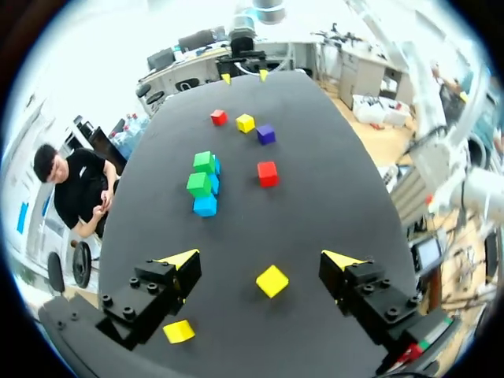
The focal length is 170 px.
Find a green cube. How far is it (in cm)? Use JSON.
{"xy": [198, 187], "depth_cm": 24.4}
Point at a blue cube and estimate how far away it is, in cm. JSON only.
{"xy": [205, 206], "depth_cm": 25.8}
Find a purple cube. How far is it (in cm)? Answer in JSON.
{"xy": [264, 131], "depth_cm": 33.6}
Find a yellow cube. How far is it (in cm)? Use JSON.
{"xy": [272, 281], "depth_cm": 18.9}
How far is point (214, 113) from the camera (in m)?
0.412
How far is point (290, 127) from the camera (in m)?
0.383
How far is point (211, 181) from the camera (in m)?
0.282
